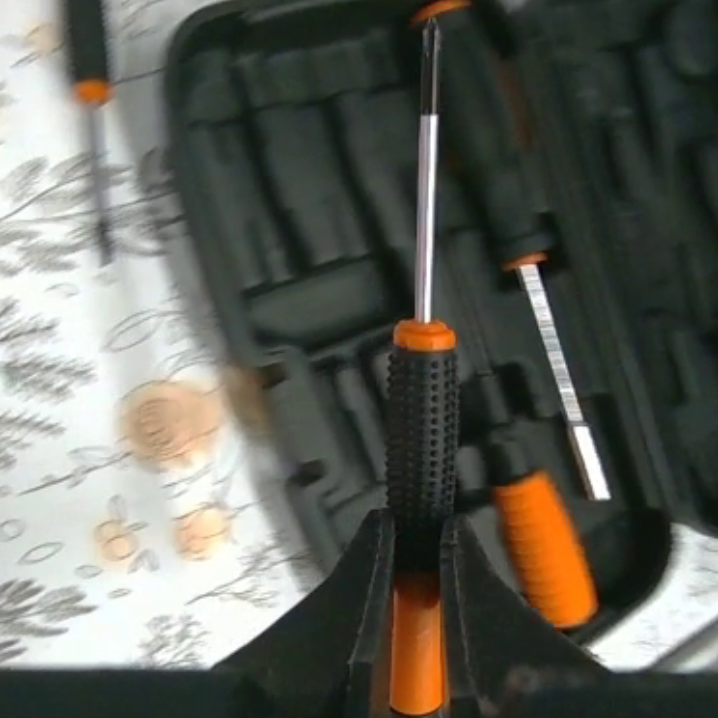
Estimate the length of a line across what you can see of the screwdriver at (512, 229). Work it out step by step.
Physical span ~ 19.7 cm
Opposite edges: (439, 0), (599, 498)
Apparent span = sqrt((599 - 439)**2 + (498 - 0)**2) = 523 px
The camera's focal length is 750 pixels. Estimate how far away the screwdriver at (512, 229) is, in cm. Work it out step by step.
Distance = focal length * physical span / apparent span = 750 * 19.7 / 523 = 28.3 cm
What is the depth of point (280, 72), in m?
0.254
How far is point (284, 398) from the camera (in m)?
0.231
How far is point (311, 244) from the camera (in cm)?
24.4
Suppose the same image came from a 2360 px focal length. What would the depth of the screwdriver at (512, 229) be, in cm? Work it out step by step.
Distance = focal length * physical span / apparent span = 2360 * 19.7 / 523 = 88.9 cm
